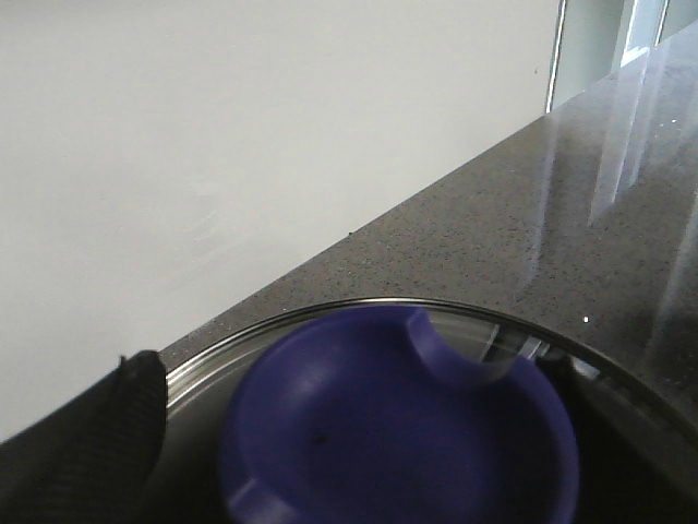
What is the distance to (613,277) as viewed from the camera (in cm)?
42.5

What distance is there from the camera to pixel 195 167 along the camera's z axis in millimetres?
340

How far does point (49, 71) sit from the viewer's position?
25.9 cm

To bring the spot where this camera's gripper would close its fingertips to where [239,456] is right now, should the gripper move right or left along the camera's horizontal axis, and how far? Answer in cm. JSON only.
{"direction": "left", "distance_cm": 1.9}

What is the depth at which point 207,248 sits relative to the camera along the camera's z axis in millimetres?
375

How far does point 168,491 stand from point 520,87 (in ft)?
1.871

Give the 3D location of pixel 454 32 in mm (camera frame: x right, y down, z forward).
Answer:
(92, -183, 477)

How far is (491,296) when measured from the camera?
1.356ft

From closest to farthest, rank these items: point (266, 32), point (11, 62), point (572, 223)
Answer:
point (11, 62) < point (266, 32) < point (572, 223)

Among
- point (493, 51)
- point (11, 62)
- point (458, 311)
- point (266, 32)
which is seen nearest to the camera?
point (458, 311)

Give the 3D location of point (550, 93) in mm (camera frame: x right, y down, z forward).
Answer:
(251, -184, 678)

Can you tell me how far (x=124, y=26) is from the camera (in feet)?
0.903

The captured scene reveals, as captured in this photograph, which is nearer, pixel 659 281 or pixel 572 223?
pixel 659 281

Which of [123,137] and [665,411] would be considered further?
[123,137]

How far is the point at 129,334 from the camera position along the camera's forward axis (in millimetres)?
358

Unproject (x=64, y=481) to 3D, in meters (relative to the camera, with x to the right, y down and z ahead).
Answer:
(-0.039, 0.033, 0.075)

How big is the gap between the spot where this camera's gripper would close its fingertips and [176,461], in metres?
0.074

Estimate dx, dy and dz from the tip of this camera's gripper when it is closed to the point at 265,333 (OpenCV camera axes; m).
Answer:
(-0.029, 0.000, 0.073)

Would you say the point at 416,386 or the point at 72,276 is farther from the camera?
the point at 72,276

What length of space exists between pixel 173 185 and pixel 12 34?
0.116m

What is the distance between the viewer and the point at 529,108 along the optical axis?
25.36 inches

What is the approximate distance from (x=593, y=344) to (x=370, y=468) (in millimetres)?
315

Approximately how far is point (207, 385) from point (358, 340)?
0.276ft

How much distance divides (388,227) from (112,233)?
251mm

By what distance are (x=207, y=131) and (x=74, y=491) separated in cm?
28.2

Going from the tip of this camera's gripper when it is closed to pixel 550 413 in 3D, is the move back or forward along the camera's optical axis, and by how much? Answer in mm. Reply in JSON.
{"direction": "back", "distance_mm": 18}

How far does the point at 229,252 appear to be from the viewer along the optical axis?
39.2 centimetres
